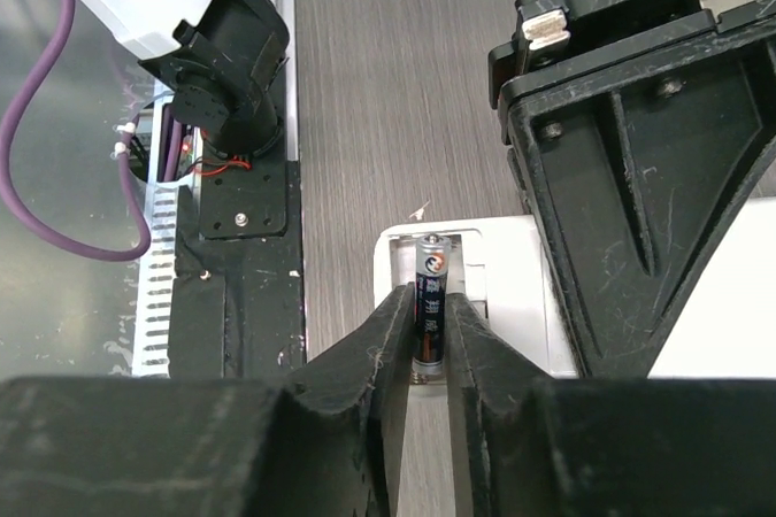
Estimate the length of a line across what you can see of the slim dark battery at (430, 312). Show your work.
Physical size ≈ 4.0 cm
Endpoints: (429, 375), (433, 235)
Apparent size = √((433 - 429)² + (375 - 235)²) = 140 px
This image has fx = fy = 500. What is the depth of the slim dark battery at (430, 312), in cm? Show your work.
Distance from the camera = focal length · physical size / apparent size = 500 · 4.0 / 140 = 14.3 cm
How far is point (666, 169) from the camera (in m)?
0.13
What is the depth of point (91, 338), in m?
0.38
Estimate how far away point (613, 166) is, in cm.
12.6
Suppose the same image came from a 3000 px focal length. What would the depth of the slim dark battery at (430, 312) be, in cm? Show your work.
Distance from the camera = focal length · physical size / apparent size = 3000 · 4.0 / 140 = 85.7 cm
